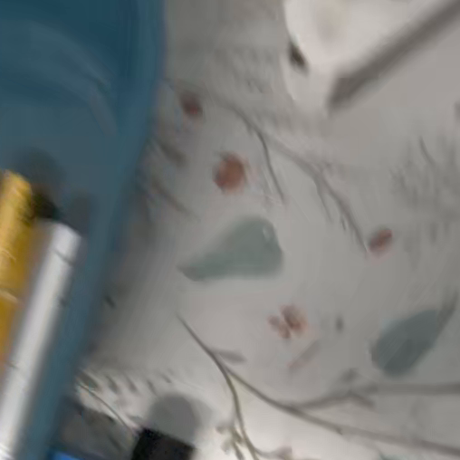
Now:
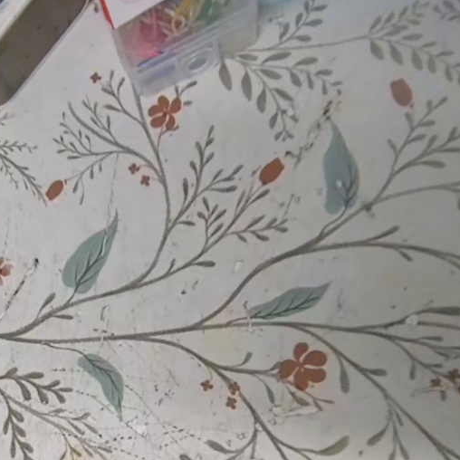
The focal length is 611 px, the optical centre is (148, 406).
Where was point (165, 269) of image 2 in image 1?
out of view
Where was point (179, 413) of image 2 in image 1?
out of view
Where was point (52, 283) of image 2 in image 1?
[355, 356]
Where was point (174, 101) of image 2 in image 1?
out of view
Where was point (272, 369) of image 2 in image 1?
out of view
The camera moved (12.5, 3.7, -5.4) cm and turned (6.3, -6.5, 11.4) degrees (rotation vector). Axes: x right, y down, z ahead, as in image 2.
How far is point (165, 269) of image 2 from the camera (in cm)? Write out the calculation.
In image 1: out of view, so can't triangulate
Estimated depth ≈ 23.2 cm
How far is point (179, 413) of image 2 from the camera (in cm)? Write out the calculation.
In image 1: out of view, so can't triangulate
Estimated depth ≈ 22.6 cm
